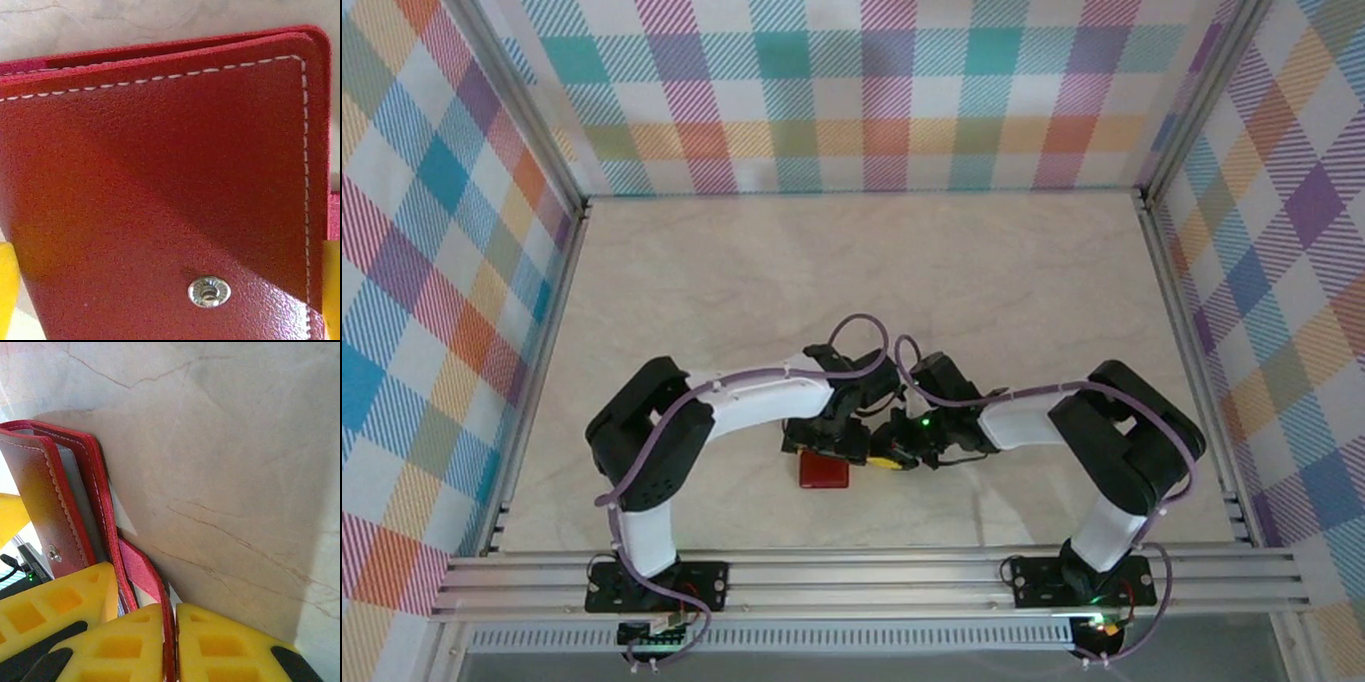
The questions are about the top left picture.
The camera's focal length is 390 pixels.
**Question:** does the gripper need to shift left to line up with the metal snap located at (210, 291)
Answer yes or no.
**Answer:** No

